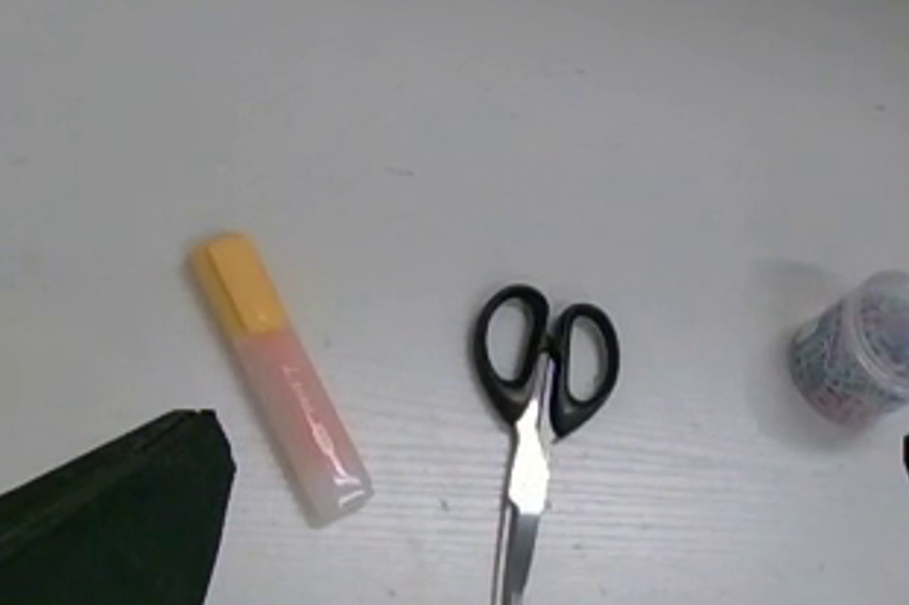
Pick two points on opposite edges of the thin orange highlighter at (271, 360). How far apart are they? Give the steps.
Actual size ≈ 11.5 cm
Opposite edges: (211, 239), (347, 511)
Size in pixels = sqrt((347 - 211)^2 + (511 - 239)^2) = 304 px
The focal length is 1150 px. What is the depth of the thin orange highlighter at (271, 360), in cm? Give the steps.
Depth = focal length * actual size / size in pixels = 1150 * 11.5 / 304 = 43.5 cm
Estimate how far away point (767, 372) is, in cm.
53.6
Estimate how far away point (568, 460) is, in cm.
47.5
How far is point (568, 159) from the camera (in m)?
0.538
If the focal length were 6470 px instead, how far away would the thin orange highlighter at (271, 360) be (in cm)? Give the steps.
Depth = focal length * actual size / size in pixels = 6470 * 11.5 / 304 = 244.8 cm
